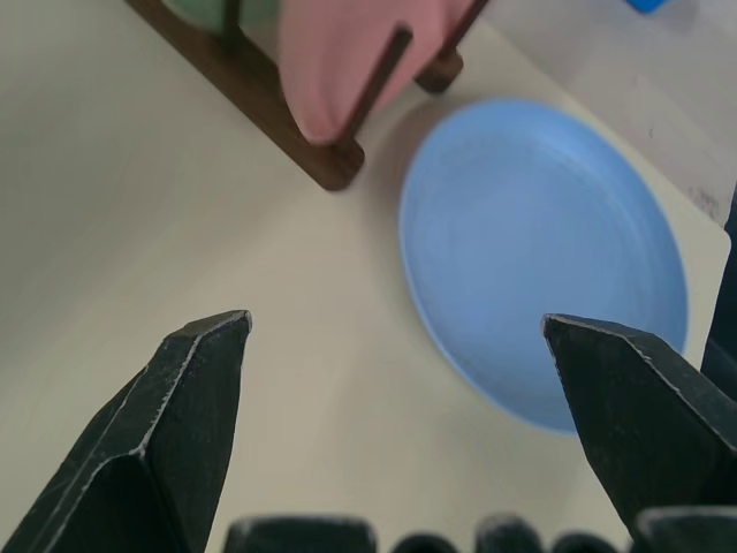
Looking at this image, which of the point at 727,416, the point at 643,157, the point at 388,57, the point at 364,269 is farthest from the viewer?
the point at 643,157

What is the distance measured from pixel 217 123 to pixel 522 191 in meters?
0.179

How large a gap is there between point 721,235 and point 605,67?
16.7 centimetres

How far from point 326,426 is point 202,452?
139 mm

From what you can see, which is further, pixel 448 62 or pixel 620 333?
pixel 448 62

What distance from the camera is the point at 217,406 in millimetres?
80

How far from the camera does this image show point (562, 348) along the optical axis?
0.095m

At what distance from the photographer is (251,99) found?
222 millimetres

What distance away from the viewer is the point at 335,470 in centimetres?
20.2

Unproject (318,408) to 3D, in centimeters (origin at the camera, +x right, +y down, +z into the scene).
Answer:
(-1.9, 5.9, 20.7)

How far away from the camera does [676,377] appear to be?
67 millimetres

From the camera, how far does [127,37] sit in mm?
222

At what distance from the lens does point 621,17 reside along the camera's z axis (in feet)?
1.302

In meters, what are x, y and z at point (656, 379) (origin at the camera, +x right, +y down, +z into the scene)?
(0.045, 0.015, 0.067)

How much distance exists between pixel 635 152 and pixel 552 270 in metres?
0.155

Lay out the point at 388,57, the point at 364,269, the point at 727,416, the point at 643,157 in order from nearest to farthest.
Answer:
the point at 727,416 → the point at 388,57 → the point at 364,269 → the point at 643,157

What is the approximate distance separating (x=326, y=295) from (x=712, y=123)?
41.2 centimetres

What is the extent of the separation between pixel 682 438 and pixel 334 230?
0.187m

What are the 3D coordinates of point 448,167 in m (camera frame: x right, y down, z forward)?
(0.049, -0.061, 0.249)

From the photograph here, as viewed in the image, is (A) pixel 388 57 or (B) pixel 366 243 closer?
(A) pixel 388 57

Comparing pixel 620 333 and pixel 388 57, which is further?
pixel 388 57

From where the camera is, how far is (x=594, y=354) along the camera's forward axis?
8.3cm

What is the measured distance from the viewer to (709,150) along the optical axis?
0.392 metres
